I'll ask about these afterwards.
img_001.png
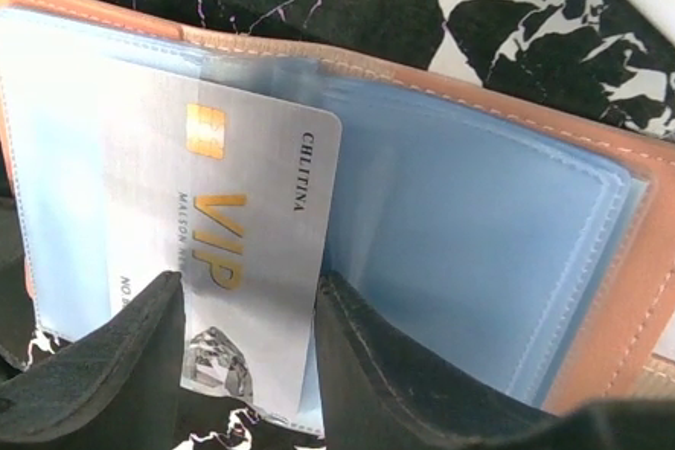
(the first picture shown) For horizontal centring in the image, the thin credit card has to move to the right.
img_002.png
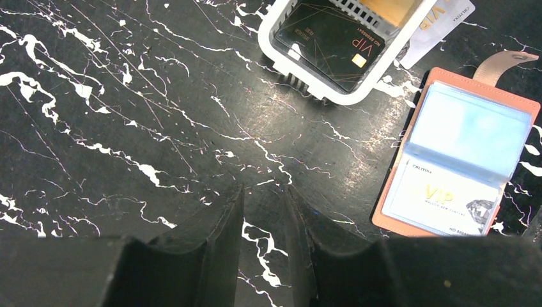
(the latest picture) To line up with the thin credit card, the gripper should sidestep right.
